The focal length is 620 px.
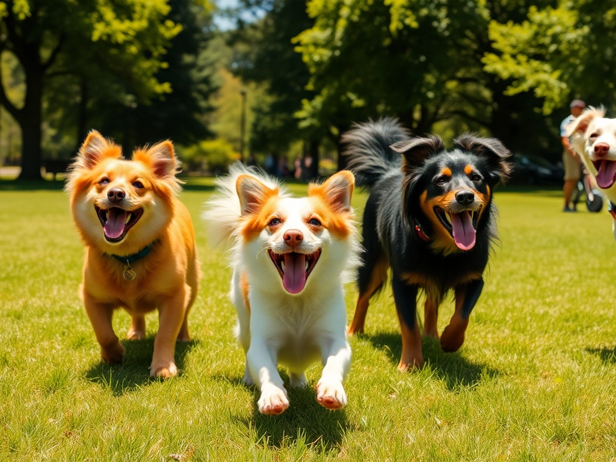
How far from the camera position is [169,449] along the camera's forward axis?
120 inches

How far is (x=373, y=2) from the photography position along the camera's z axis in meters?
29.8

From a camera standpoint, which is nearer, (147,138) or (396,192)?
(396,192)

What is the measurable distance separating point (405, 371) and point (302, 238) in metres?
1.59

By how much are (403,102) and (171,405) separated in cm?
2793

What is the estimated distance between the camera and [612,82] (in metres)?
25.1

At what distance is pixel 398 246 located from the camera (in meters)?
4.81

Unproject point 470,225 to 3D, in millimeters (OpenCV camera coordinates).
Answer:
(1137, -36, 4335)

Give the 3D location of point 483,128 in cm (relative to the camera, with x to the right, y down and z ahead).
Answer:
(1210, -705, 4250)

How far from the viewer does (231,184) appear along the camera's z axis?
15.3 feet

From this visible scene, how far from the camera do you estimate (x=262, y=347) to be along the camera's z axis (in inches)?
142

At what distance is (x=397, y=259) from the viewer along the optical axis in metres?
4.78

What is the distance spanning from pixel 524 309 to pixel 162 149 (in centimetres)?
396

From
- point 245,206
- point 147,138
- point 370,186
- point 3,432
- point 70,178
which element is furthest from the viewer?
point 147,138

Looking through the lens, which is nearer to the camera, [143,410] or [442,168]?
[143,410]

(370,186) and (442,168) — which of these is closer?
(442,168)

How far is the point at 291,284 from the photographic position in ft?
11.4

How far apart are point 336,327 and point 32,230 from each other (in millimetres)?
10674

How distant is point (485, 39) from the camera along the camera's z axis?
34904mm

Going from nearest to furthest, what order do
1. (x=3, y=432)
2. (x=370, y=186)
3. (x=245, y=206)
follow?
1. (x=3, y=432)
2. (x=245, y=206)
3. (x=370, y=186)

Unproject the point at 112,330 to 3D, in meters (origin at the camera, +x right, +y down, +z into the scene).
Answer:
(-1.42, 0.72, 4.49)

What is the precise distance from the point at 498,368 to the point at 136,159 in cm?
309

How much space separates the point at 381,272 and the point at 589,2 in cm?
2419
